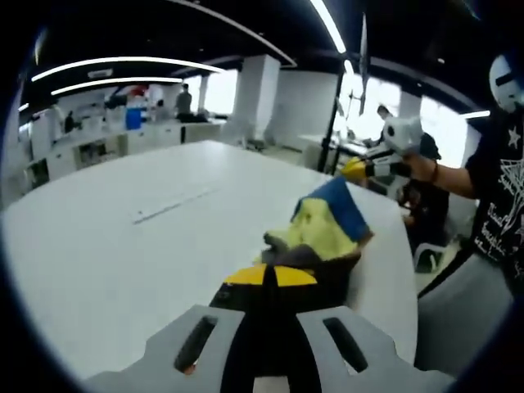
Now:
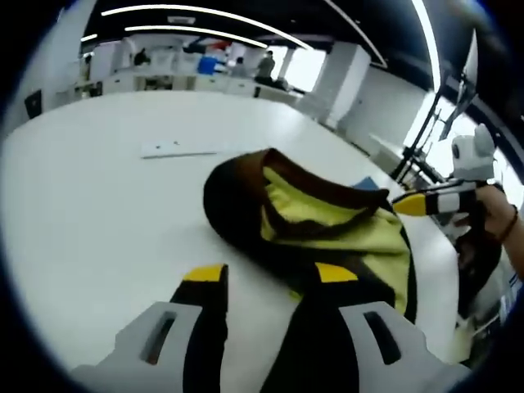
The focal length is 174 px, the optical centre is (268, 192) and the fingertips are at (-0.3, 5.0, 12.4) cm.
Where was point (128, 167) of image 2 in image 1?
[127, 235]
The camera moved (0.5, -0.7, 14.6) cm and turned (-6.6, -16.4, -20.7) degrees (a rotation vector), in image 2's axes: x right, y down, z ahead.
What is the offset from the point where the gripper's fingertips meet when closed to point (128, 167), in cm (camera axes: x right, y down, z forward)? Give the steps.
Same point in image 1: (127, 235)
Lens distortion: too large to triangulate
Depth ≈ 18.8 cm
Right of the camera ≈ -19.9 cm
Down from the camera ≈ -3.6 cm
Offset = (right, down, depth) − fingertips = (-19.9, -3.6, 18.8) − (-0.3, 5.0, 12.4) = (-19.6, -8.6, 6.4) cm
Between the fingers? no
